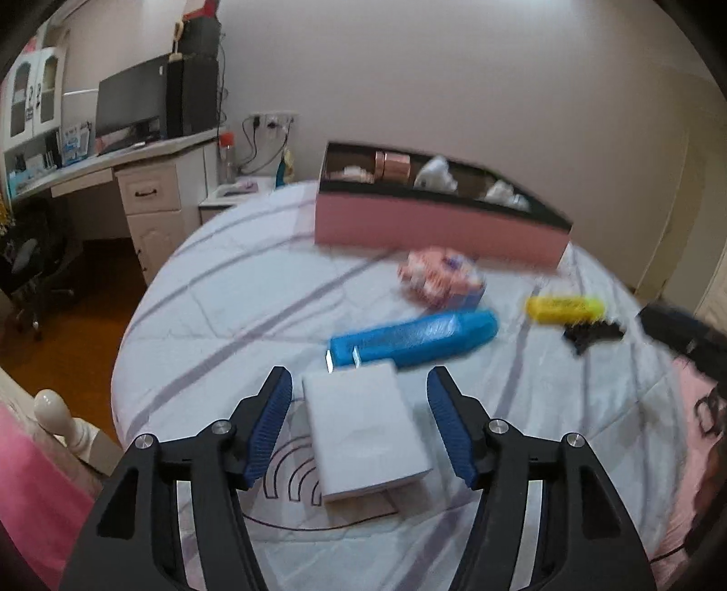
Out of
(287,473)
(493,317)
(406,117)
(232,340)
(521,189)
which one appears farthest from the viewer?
(406,117)

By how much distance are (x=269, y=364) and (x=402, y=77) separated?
56.07 inches

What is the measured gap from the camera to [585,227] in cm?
153.8

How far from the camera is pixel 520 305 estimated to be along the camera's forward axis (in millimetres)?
198

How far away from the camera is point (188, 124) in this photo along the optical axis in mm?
812

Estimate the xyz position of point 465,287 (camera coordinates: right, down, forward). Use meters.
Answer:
(0.070, -0.008, 0.171)

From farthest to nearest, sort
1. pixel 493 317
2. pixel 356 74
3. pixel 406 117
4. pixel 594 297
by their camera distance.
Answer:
1. pixel 406 117
2. pixel 356 74
3. pixel 594 297
4. pixel 493 317

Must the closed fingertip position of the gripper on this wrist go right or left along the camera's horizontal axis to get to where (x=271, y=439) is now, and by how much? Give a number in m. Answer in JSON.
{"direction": "left", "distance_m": 0.029}

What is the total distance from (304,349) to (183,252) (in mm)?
147

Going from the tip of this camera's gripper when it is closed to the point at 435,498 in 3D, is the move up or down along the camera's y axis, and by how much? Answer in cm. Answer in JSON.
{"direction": "down", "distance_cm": 4.2}

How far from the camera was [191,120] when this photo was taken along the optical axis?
2.686 feet

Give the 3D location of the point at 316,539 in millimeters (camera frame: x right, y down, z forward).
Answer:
(-14, 83, 70)

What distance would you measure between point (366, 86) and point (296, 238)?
1.251 metres

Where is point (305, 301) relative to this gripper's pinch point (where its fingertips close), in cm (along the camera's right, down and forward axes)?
(-3.1, -3.4, 3.9)

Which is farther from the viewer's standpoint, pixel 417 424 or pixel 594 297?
pixel 594 297

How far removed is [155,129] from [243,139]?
50.6 cm

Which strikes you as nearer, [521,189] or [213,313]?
[213,313]

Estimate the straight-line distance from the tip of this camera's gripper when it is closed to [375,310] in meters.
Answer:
0.050

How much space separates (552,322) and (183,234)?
44.76 inches

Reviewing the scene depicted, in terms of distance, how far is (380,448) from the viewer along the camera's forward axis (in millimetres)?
81

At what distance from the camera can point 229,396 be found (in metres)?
0.111

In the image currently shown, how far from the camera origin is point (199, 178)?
0.950 meters

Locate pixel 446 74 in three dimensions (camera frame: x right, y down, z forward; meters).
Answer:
(0.440, -1.103, 0.992)

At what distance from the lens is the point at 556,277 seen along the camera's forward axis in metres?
0.249

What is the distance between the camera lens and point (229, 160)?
1112 mm

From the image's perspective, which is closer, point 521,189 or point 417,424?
point 417,424

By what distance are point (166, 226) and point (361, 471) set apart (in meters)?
1.143
